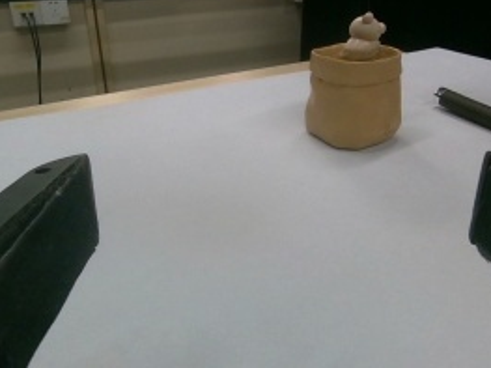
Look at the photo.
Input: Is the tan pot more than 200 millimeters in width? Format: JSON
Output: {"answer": false}
